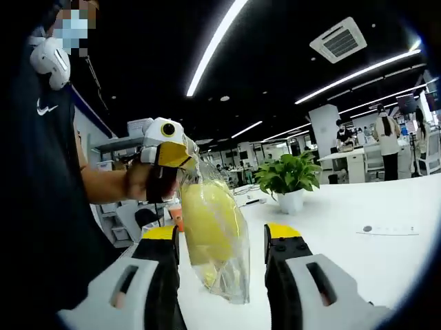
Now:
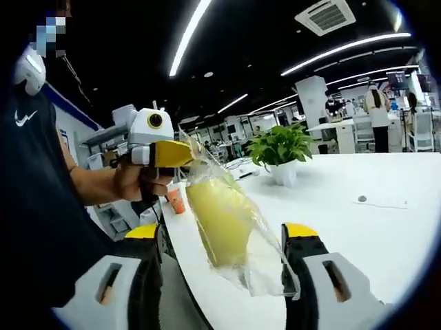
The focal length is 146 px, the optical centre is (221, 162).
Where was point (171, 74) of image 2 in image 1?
[188, 94]
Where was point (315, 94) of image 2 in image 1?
[328, 123]
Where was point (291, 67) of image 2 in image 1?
[305, 95]
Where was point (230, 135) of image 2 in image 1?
[242, 161]
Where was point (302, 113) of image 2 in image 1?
[315, 142]
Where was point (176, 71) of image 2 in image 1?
[194, 91]
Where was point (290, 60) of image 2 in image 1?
[304, 88]
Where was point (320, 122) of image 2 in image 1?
[332, 151]
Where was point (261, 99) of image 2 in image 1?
[275, 127]
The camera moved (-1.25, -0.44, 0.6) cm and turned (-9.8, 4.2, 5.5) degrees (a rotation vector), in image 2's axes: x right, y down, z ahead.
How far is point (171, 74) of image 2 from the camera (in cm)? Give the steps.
Same point in image 1: (188, 94)
Lens distortion: too large to triangulate
Depth ≈ 221.1 cm
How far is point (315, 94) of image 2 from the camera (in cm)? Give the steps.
Same point in image 1: (328, 123)
Lens distortion: too large to triangulate
Depth ≈ 409.3 cm
